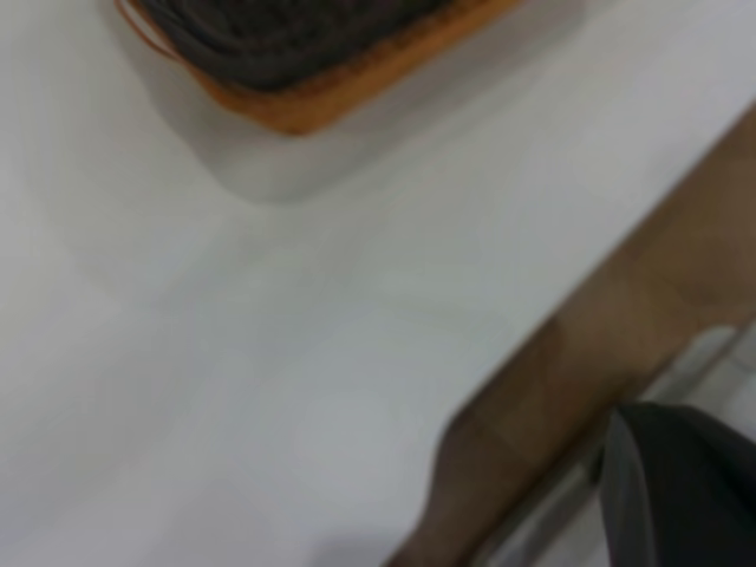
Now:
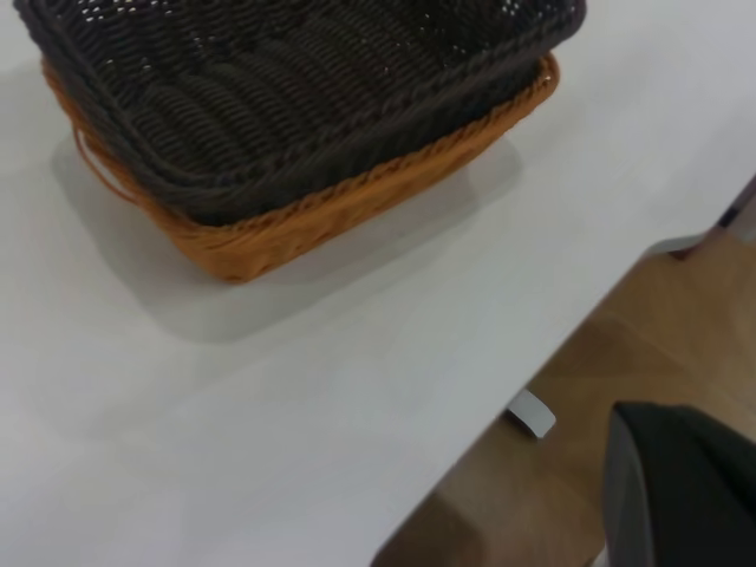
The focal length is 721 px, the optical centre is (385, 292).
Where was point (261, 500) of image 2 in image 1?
[337, 371]
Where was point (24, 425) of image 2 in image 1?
[98, 295]
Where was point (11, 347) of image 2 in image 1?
[74, 212]
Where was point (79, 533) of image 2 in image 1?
[164, 402]
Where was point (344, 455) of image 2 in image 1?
[420, 325]
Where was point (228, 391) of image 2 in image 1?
[299, 258]
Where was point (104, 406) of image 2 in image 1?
[175, 275]
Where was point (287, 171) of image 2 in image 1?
[351, 25]
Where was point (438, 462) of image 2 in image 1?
[520, 332]
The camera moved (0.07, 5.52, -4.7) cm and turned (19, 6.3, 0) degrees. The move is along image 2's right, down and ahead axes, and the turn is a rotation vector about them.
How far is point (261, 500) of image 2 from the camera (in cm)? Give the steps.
Same point in image 1: (337, 371)
Lens distortion: small
Corrected for the turn = (337, 371) rotated by (-19, -6.3, 0) degrees = (247, 636)
Shift in y = 636 - 500 = 136 px
Pixels from centre = 636 - 292 = 344 px
Depth = (focal length · move down - pixels from centre · move ahead) / shift = (721 · 5.52 - 344 · (-4.7)) / 136 = (3979.92 - (-1616.8)) / 136 = 5596.72 / 136 = 41.2 cm
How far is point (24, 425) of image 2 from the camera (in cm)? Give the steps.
Same point in image 1: (98, 295)
Lens distortion: small
Corrected for the turn = (98, 295) rotated by (-19, -6.3, 0) degrees = (-20, 551)
Shift in y = 551 - 425 = 126 px
Pixels from centre = 551 - 292 = 259 px
Depth = (focal length · move down - pixels from centre · move ahead) / shift = (721 · 5.52 - 259 · (-4.7)) / 126 = (3979.92 - (-1217.3)) / 126 = 5197.22 / 126 = 41.2 cm
